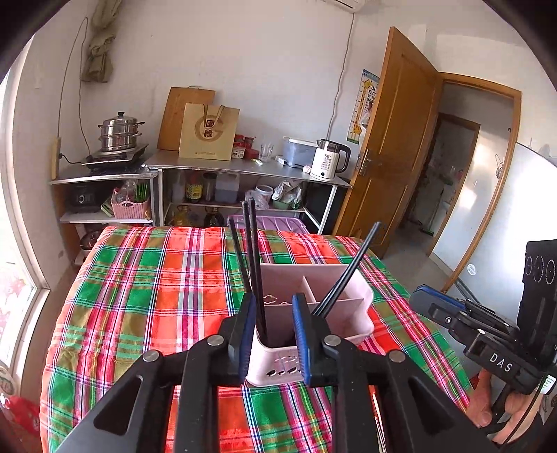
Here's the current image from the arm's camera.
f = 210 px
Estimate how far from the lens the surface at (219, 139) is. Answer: 1088 millimetres
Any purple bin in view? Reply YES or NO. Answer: YES
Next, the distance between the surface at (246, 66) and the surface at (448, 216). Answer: 2811 millimetres
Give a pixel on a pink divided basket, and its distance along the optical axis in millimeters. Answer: (352, 313), 269 millimetres
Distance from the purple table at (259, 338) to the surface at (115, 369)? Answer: I can't find the purple table in this picture.
